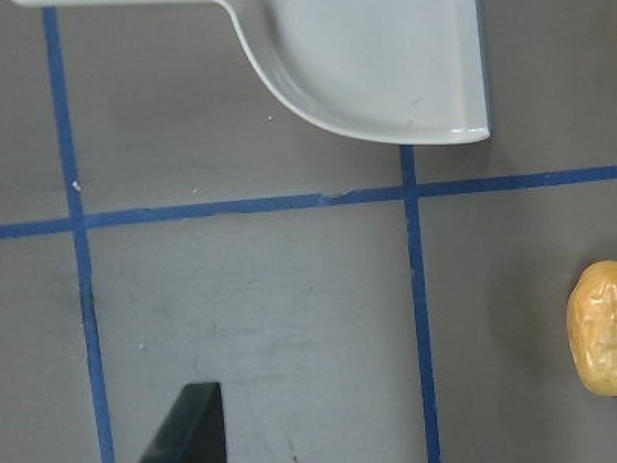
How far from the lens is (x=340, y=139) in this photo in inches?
20.04

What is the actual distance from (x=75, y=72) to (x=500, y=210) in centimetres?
31.8

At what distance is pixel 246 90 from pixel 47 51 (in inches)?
5.63

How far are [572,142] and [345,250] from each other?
180 millimetres

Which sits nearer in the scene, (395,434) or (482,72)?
(482,72)

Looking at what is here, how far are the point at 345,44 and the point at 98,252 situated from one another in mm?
232

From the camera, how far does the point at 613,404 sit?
503mm

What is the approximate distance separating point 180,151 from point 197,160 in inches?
0.53

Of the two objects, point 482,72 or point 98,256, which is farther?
point 98,256

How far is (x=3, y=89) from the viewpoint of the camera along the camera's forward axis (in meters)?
0.53

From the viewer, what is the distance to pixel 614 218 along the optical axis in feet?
1.61

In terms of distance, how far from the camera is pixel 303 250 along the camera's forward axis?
1.702ft

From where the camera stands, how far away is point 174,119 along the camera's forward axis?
521mm

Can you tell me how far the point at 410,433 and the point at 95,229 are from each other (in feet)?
0.90

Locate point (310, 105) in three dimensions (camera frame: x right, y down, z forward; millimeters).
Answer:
(1, -89, 506)

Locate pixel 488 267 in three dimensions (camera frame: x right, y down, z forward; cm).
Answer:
(12.9, 2.6, 50.5)

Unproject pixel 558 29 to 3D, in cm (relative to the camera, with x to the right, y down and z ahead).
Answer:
(17.5, -14.2, 48.5)

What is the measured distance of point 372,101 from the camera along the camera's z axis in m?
0.50

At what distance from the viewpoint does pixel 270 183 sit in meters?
0.52

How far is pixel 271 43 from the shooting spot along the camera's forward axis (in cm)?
50.8
